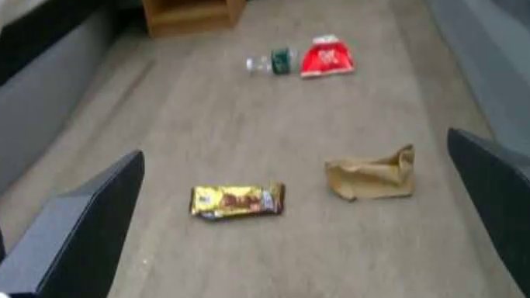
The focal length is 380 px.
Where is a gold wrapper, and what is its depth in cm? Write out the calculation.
Position in the image: (213, 202)
Endpoints: (190, 203), (283, 199)
Span in the image = sqrt((283 - 190)^2 + (203 - 199)^2) = 93 px
True span: about 20.2 cm
Distance from the camera = focal length * true span / span in the image = 380 * 20.2 / 93 = 82.5 cm
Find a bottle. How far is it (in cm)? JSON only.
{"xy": [281, 62], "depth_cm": 124.2}
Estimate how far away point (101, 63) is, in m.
1.615
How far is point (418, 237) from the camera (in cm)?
68.7
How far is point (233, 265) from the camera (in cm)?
70.9
